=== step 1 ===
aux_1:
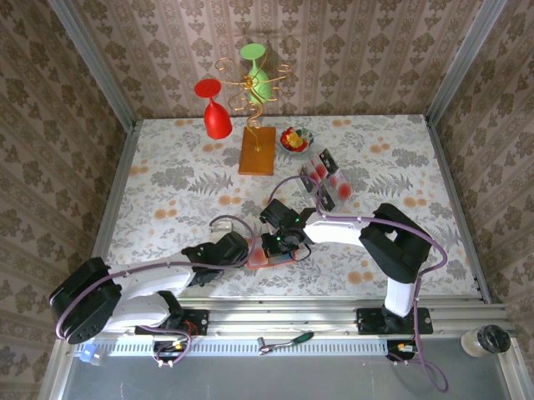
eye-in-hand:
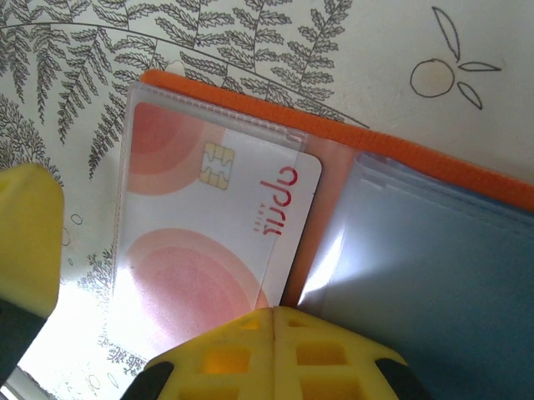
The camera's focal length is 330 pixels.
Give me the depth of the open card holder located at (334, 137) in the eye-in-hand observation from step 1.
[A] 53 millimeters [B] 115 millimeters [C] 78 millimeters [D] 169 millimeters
[C] 78 millimeters
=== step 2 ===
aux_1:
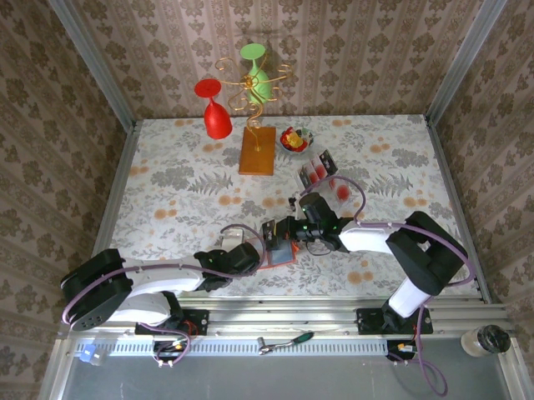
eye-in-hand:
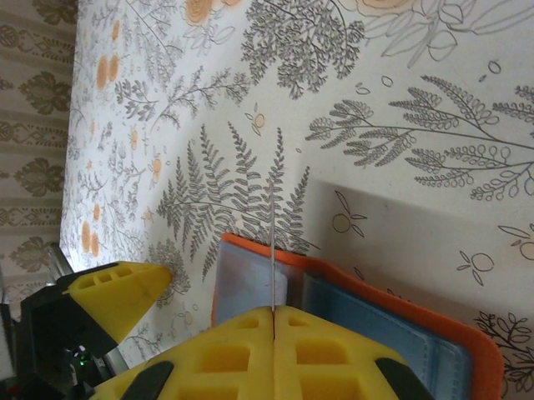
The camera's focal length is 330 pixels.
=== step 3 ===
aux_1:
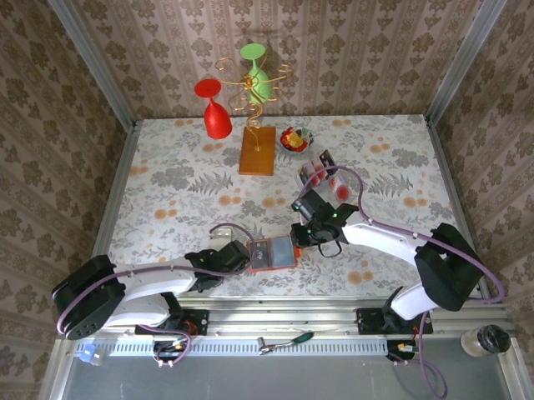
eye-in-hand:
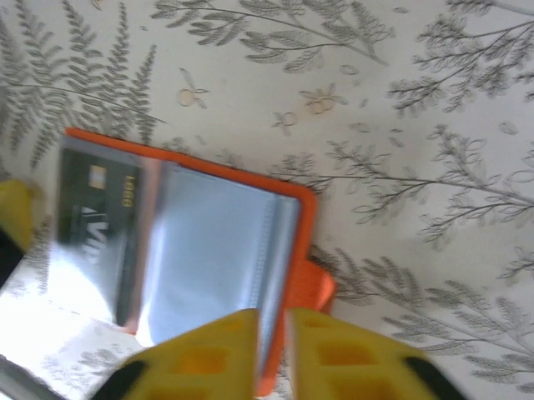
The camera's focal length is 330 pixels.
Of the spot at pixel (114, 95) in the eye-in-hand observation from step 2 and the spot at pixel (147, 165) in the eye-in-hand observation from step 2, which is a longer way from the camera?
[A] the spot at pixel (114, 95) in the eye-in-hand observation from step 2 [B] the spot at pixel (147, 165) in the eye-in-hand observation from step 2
[A] the spot at pixel (114, 95) in the eye-in-hand observation from step 2
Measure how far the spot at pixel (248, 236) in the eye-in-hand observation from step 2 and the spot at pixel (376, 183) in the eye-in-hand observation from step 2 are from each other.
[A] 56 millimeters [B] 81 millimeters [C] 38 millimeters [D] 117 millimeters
[B] 81 millimeters
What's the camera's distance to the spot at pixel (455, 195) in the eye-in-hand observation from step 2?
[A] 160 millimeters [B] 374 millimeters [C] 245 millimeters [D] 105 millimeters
[D] 105 millimeters
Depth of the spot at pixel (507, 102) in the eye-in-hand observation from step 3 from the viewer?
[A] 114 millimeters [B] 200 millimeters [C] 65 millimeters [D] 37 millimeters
[A] 114 millimeters
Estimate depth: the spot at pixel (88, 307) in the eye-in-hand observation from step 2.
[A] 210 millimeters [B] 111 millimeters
[A] 210 millimeters
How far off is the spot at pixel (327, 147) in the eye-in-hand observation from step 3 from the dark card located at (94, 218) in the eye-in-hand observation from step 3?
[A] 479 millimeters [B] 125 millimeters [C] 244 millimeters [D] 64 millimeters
[B] 125 millimeters
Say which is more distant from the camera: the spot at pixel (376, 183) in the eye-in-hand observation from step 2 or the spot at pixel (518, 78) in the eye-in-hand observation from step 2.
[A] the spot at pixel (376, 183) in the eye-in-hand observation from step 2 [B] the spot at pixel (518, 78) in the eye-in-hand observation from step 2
[A] the spot at pixel (376, 183) in the eye-in-hand observation from step 2
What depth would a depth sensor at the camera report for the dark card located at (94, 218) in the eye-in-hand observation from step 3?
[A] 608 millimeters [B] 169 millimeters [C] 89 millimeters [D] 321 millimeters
[B] 169 millimeters
